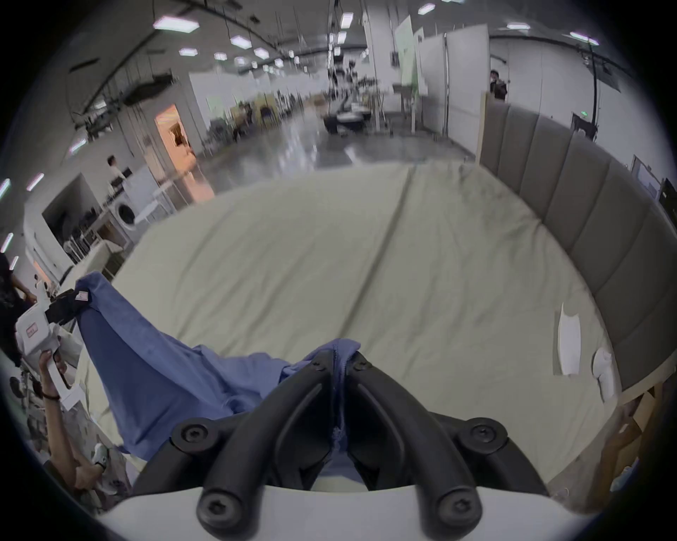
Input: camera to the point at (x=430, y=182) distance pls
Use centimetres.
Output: 64.6 cm
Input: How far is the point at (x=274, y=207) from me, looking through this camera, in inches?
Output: 26.2 in
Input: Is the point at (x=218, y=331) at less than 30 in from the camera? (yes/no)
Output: yes
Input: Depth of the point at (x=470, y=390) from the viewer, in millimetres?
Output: 235 mm
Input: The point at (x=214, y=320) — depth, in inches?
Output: 15.3 in
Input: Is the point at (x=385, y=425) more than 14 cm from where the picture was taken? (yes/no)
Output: no
